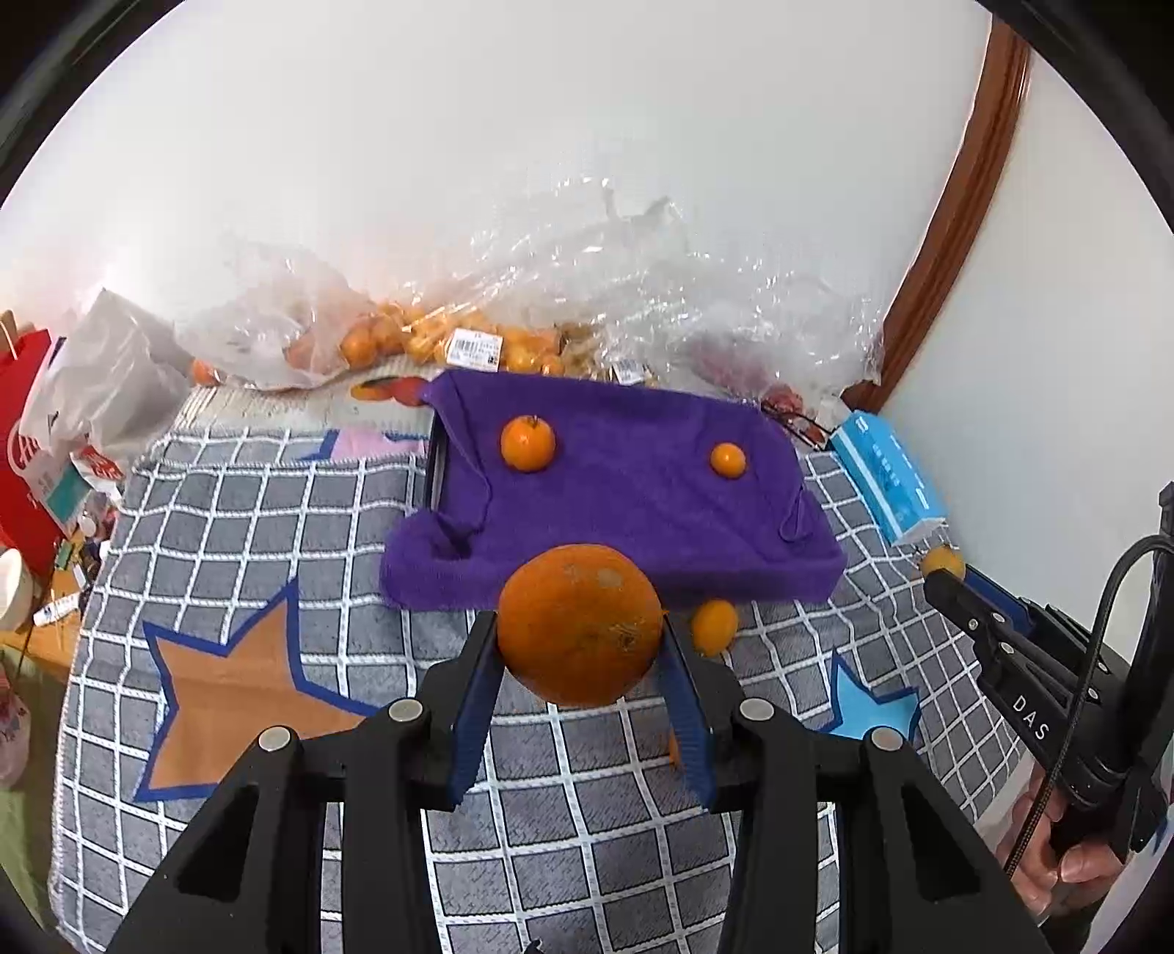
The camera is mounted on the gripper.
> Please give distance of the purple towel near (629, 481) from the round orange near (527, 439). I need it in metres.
My estimate is 0.093 metres.
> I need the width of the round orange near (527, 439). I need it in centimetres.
4.2 centimetres
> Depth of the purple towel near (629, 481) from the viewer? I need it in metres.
Depth: 0.373 metres.
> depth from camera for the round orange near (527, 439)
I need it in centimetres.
About 33.8 centimetres from the camera.
